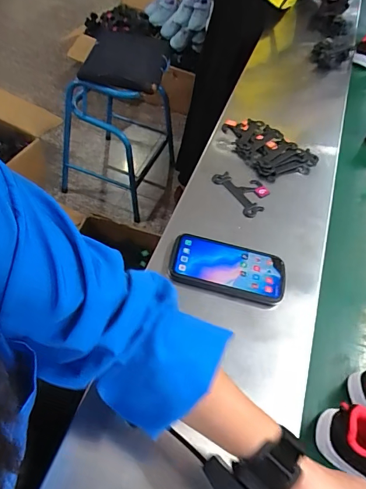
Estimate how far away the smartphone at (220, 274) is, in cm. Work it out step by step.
Opposite edges: (171, 254), (285, 285)
Actual size parallel to the image plane ~ 17.2 cm
Apparent size = sqrt((285 - 171)**2 + (285 - 254)**2) = 118 px
Focal length ~ 390 px
Depth = focal length * actual size / apparent size = 390 * 17.2 / 118 = 56.8 cm
